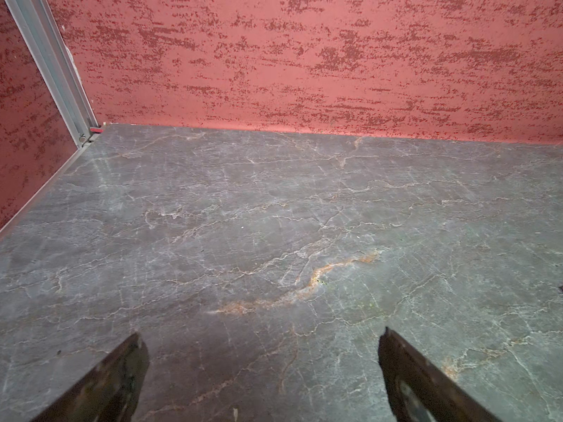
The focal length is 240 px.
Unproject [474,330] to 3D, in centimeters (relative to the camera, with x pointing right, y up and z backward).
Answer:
(16.2, -9.5, -21.5)

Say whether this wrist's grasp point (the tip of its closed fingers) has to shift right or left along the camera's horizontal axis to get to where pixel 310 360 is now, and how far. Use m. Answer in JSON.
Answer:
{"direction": "right", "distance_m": 0.029}

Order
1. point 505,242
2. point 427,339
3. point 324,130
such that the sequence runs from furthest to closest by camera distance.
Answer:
point 324,130 > point 505,242 > point 427,339

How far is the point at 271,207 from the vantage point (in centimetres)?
28.8

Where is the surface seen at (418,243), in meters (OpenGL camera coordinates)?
(0.151, -0.034, -0.278)

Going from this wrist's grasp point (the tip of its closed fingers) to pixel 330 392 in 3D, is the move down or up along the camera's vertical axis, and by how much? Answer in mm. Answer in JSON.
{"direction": "down", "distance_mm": 68}

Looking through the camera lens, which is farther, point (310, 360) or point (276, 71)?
point (276, 71)

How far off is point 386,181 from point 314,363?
0.859 feet

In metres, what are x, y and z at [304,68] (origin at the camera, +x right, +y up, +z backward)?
(0.035, 0.217, -0.388)

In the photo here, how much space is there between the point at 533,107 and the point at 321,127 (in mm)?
390

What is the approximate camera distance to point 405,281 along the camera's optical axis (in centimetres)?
24.0

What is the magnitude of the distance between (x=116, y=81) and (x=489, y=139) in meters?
0.702

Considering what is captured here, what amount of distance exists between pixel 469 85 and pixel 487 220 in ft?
0.819

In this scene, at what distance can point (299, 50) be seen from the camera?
37.2cm

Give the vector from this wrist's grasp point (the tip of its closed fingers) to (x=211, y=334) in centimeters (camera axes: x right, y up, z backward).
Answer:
(-4.7, -4.0, -8.5)

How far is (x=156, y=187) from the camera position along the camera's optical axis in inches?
11.29

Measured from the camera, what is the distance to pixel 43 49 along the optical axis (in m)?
0.307

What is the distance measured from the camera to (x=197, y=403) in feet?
0.496

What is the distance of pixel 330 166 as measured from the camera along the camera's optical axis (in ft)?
1.203

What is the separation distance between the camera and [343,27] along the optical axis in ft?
1.181

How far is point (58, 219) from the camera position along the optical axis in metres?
0.235

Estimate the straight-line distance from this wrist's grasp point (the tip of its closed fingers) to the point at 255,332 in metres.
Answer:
0.101

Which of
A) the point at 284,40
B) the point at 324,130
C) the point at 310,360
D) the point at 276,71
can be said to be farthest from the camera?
the point at 324,130

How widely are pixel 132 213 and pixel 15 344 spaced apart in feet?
0.435

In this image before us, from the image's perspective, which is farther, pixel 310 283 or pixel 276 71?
pixel 276 71

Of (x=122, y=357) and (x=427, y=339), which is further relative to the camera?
(x=427, y=339)

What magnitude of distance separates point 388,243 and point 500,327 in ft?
0.349
